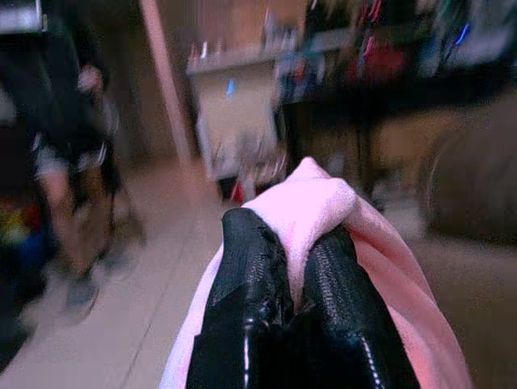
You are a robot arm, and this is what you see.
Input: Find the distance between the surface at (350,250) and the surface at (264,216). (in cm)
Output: 2.3
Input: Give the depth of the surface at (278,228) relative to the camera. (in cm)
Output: 7.8
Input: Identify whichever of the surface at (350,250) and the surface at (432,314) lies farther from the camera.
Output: surface at (432,314)
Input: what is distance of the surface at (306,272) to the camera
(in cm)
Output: 6.9
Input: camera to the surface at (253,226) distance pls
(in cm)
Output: 7.6
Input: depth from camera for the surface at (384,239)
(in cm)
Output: 11.1
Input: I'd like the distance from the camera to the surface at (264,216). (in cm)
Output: 8.4
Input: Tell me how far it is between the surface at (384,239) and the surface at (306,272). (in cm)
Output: 5.3
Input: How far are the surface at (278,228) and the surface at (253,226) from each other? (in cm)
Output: 0.6
